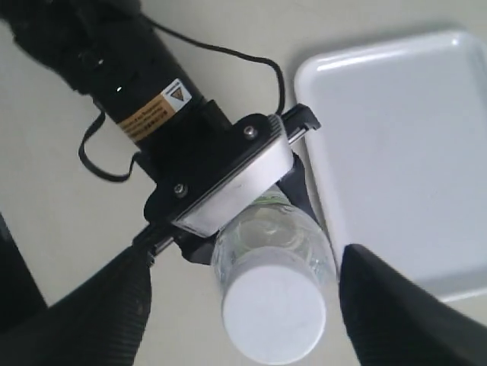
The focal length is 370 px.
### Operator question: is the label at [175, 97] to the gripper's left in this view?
Yes.

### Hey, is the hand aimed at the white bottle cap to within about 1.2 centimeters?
No.

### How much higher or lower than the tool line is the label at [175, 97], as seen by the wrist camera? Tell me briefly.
About 3.5 centimeters up.

